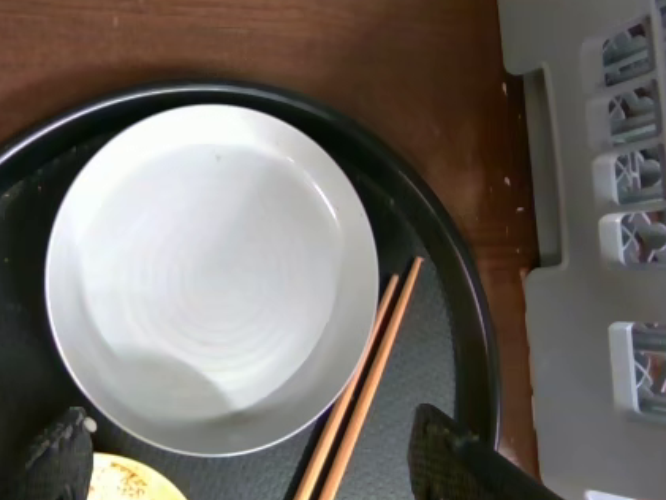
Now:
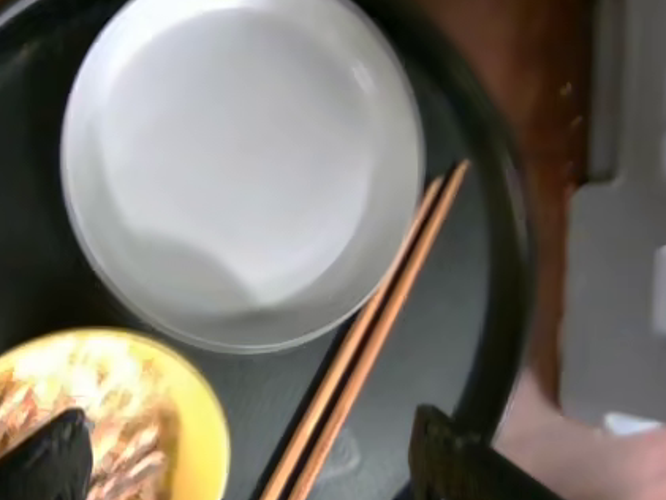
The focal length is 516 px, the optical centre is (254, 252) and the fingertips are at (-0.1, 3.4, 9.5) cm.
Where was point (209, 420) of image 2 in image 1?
out of view
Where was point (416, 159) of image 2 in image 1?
[374, 260]
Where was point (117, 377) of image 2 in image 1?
[101, 492]
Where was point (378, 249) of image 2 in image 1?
[346, 345]
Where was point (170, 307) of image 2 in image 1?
[147, 419]
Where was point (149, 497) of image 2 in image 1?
out of view
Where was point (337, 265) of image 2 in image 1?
[308, 364]
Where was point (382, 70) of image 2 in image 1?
[335, 184]
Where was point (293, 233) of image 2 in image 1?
[264, 337]
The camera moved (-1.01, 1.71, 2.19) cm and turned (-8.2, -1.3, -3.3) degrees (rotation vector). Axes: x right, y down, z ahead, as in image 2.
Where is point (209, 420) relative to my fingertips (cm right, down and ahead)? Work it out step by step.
Match in image 1: out of view, so can't triangulate
Estimated depth: about 23.0 cm
Right of the camera = (x - centre x) * depth / focal length = (209 - 254) * 23.0 / 516 = -2.0 cm
Down from the camera = (y - centre y) * depth / focal length = (420 - 252) * 23.0 / 516 = 7.5 cm
Offset = (right, down, depth) - fingertips = (-2.0, 7.5, 23.0) - (-0.1, 3.4, 9.5) = (-1.9, 4.1, 13.5) cm
Is that point where the fingertips would close? no
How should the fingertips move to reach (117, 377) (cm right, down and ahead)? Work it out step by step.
Match in image 1: (101, 492)
Lens distortion: small, but there's too little parallax to triangulate reliably
Estimated depth: about 23.2 cm
Right of the camera = (x - centre x) * depth / focal length = (117 - 254) * 23.2 / 516 = -6.2 cm
Down from the camera = (y - centre y) * depth / focal length = (377 - 252) * 23.2 / 516 = 5.6 cm
Offset = (right, down, depth) - fingertips = (-6.2, 5.6, 23.2) - (-0.1, 3.4, 9.5) = (-6.1, 2.2, 13.7) cm
Is that point where the fingertips would close? no
